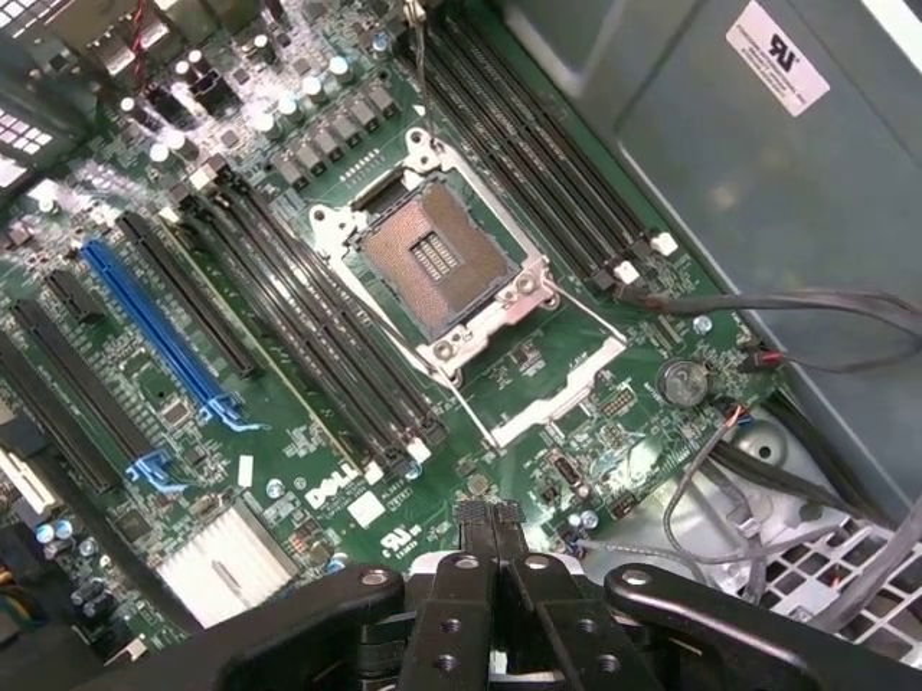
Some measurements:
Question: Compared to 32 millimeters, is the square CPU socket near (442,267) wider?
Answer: yes

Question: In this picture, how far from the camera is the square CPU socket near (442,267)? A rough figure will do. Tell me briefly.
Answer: Estimated at 254 millimeters.

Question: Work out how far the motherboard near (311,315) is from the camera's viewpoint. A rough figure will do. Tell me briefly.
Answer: Maybe 251 millimeters.

